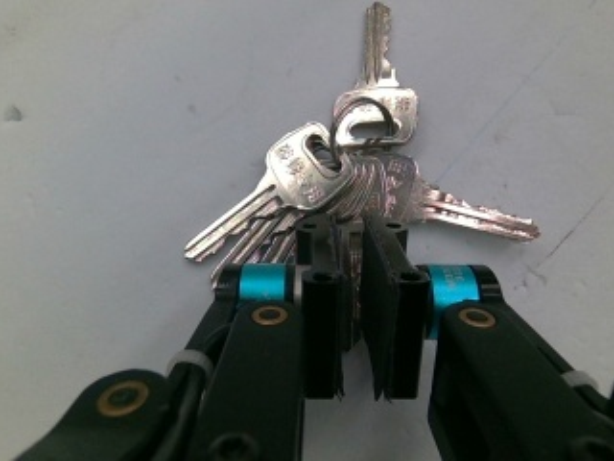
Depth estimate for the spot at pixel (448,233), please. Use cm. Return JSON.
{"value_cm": 11.3}
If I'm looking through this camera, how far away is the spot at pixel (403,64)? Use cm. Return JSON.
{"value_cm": 12.8}
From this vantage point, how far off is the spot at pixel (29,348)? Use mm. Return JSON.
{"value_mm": 113}
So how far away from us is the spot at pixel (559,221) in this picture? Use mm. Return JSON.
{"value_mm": 111}
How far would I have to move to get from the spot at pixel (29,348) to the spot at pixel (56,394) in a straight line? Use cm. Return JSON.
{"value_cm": 1.5}
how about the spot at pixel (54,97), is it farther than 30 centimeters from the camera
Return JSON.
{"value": false}
